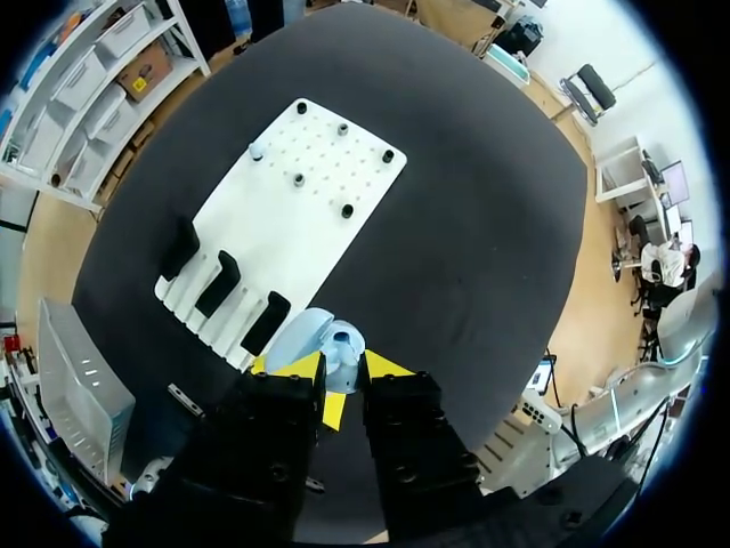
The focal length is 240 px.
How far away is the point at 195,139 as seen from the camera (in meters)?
0.235

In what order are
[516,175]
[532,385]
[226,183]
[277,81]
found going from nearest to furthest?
1. [226,183]
2. [277,81]
3. [516,175]
4. [532,385]

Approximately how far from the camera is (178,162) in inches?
9.10

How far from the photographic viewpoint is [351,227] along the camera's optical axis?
23.9 centimetres

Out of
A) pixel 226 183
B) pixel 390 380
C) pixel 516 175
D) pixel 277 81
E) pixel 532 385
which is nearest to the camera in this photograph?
pixel 390 380

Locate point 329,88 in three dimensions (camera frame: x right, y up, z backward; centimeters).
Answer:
(-2.8, 23.4, -25.4)

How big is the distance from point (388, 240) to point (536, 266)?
0.225 m

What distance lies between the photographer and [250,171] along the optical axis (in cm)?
23.2

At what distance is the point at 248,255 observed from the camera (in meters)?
0.226

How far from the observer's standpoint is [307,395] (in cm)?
7.1

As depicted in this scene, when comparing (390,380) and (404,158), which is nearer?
(390,380)

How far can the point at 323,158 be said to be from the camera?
0.790 feet

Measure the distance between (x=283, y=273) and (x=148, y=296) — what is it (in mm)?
182

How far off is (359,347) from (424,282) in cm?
15.6

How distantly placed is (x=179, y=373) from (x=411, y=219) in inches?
12.71

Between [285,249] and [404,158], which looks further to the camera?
[404,158]

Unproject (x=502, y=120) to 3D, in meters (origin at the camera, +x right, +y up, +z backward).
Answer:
(0.248, 0.239, -0.283)

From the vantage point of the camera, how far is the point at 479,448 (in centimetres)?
23.8

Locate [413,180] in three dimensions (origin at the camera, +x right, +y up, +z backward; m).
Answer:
(0.071, 0.096, -0.255)

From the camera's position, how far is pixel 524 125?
0.289 metres

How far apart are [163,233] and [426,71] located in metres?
0.439

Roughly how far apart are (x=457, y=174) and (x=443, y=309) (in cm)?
16.5

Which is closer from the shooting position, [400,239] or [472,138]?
[400,239]
